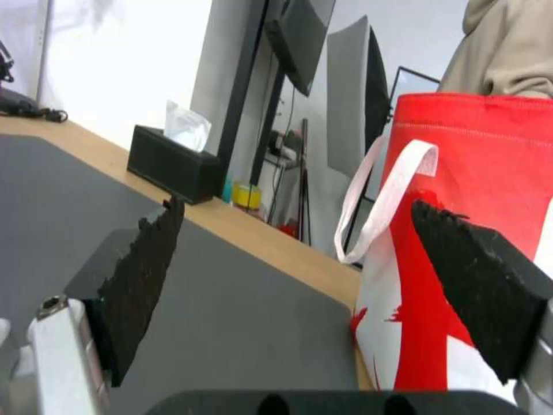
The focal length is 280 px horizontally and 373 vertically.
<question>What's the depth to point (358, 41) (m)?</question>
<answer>Roughly 1.559 m.</answer>
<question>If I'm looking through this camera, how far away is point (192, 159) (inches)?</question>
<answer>Roughly 27.5 in.</answer>
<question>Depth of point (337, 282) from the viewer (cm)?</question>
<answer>Roughly 66.3 cm.</answer>
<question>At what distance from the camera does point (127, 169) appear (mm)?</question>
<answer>Roughly 738 mm.</answer>
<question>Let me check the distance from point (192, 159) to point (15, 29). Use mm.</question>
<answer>Roughly 744 mm.</answer>
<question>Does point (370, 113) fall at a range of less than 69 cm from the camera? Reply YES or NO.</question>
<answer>NO.</answer>
